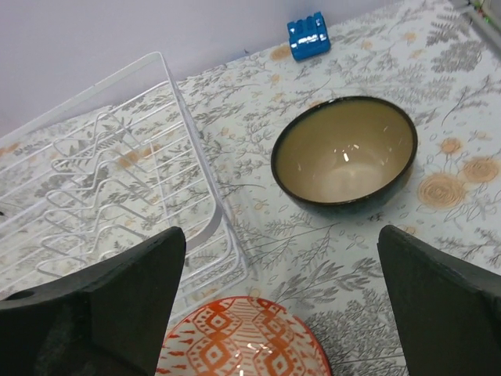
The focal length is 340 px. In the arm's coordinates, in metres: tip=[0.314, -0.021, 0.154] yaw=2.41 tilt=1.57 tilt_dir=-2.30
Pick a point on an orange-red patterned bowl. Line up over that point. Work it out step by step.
Orange-red patterned bowl: pixel (241, 338)
Where the gripper would land: (347, 334)
Offset right in the picture ≈ -0.060 m
Offset up in the picture ≈ -0.014 m
Picture right, in the arm's axes = (cos(yaw), sin(yaw)) = (cos(2.41), sin(2.41)) = (-0.744, 0.668)
Picture up, in the arm's axes = (-sin(yaw), cos(yaw)) = (-0.668, -0.744)
Move = offset right * picture right + offset up * picture up = -0.060 * (-0.744, 0.668) + (-0.014) * (-0.668, -0.744) = (0.054, -0.030) m
Goal = tip + move = (0.314, -0.021) + (0.054, -0.030) = (0.368, -0.051) m
Length of the move = sqrt(0.054^2 + (-0.030)^2) = 0.062 m
Lined up already (within 0.02 m)? 0.062 >= 0.02, so no
